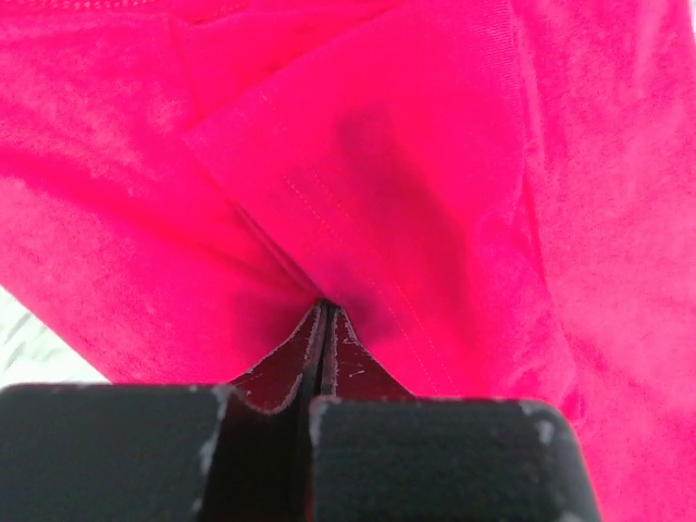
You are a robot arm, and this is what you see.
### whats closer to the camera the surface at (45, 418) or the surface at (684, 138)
The surface at (45, 418)

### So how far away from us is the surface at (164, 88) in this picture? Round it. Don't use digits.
Twelve centimetres

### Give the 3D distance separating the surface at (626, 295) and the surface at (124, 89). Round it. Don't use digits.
Nineteen centimetres

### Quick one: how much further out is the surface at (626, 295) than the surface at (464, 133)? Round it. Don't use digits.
Four centimetres

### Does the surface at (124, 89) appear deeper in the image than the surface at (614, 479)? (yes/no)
No

